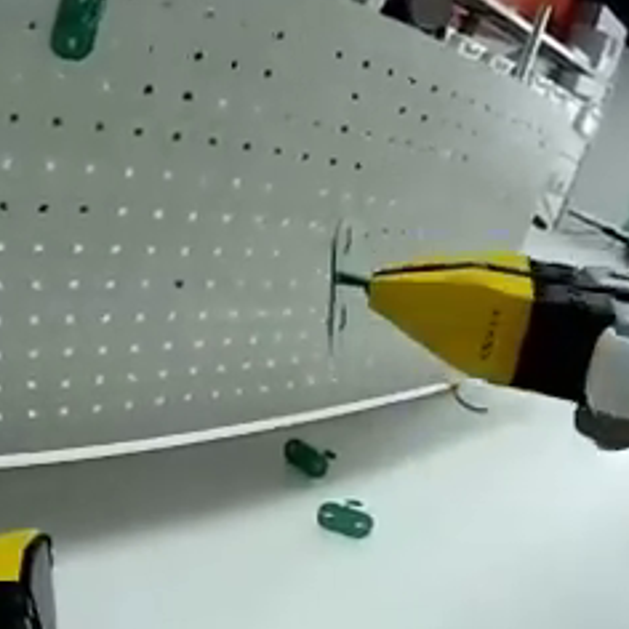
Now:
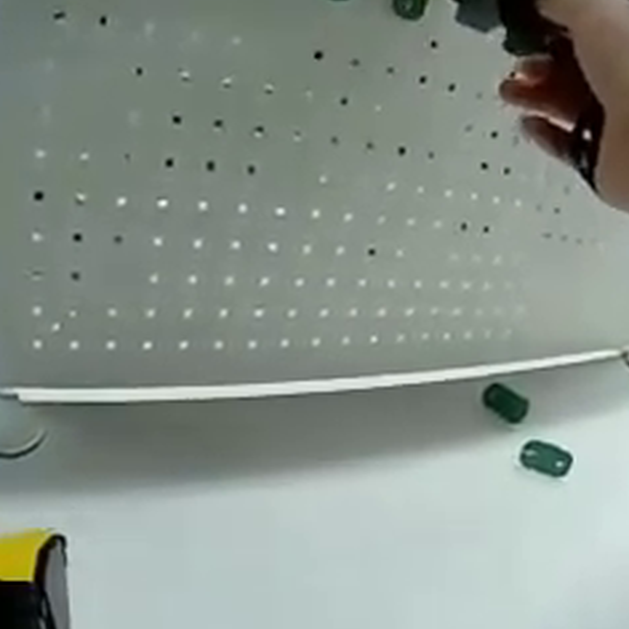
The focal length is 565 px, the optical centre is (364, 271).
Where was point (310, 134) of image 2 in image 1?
[57, 204]
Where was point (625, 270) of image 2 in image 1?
hidden
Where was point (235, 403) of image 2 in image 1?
[26, 472]
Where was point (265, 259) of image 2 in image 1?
[29, 333]
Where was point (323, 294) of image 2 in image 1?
[96, 362]
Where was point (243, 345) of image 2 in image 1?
[23, 416]
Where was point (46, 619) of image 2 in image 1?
on the gripper
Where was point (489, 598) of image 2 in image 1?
out of view
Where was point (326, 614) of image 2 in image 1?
out of view
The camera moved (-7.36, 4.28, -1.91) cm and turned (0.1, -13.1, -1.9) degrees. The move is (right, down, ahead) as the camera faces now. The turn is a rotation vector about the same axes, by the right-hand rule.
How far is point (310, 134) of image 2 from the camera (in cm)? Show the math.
In image 1: (57, 204)
Lens distortion: too large to triangulate
Depth by eye ≈ 34.8 cm
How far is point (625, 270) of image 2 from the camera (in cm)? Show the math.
In image 1: hidden, so can't triangulate
Depth by eye ≈ 58.7 cm
